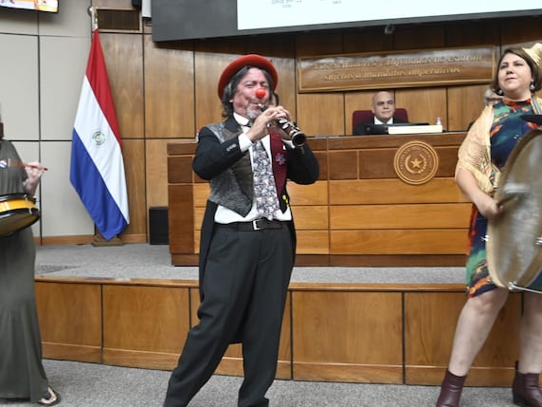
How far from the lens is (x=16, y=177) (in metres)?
2.43

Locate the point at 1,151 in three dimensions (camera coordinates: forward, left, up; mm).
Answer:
(2420, 1153, 223)

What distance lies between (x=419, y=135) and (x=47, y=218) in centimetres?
401

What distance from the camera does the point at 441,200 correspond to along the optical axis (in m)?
3.49

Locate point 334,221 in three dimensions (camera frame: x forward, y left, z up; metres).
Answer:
(3.61, -0.40, -0.12)

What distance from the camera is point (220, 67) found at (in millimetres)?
5965

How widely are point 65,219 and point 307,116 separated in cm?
274

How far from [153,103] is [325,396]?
4.25m

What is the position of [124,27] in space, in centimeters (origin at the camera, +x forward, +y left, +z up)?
(591, 153, 183)

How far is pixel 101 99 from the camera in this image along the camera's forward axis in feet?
18.5

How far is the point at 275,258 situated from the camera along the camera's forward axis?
200cm

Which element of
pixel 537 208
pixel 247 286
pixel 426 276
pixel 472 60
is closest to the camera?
pixel 537 208

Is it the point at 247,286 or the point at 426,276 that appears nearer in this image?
the point at 247,286

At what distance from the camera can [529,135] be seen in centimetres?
180

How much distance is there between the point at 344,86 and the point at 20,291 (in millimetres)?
4165

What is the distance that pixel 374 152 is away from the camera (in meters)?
3.55

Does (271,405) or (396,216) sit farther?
(396,216)

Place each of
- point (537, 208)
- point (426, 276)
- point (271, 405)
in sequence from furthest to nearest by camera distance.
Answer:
1. point (426, 276)
2. point (271, 405)
3. point (537, 208)

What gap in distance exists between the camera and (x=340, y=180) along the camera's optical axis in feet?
11.8

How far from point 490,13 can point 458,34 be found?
514mm

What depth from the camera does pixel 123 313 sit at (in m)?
2.94

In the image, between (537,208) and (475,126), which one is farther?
(475,126)

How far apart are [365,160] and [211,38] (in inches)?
116
